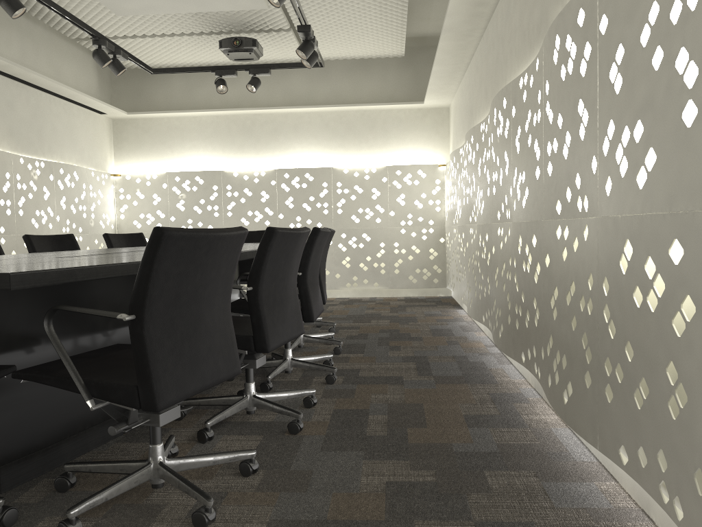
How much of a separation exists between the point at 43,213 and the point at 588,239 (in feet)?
16.3

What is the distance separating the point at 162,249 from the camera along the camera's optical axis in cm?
144

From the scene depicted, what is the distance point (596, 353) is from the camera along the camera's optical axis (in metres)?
1.70

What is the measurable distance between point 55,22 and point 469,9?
3469 mm

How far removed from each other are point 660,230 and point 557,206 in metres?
1.11

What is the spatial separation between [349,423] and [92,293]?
41.3 inches

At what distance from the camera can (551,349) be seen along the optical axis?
7.09 feet

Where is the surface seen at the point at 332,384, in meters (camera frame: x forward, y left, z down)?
(2.92, 0.09, 0.58)

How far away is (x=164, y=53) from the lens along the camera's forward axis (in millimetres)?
5926

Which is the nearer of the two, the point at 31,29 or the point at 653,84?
the point at 653,84

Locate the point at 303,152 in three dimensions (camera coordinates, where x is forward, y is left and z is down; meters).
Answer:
(6.61, 0.52, -1.20)

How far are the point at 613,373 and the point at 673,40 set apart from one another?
82 centimetres

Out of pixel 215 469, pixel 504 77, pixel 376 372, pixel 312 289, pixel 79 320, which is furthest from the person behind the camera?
pixel 504 77

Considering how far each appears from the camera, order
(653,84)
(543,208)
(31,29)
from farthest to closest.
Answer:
(31,29) → (543,208) → (653,84)

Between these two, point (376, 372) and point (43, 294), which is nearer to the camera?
point (43, 294)

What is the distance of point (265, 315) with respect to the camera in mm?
2164

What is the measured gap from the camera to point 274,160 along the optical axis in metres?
6.64

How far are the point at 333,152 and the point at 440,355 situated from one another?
142 inches

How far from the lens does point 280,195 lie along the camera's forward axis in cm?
651

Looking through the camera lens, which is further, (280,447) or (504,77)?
(504,77)

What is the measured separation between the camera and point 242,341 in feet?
7.10

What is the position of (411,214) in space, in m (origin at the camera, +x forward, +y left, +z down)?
(6.44, -0.64, -0.52)

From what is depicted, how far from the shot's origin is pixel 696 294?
1.13m
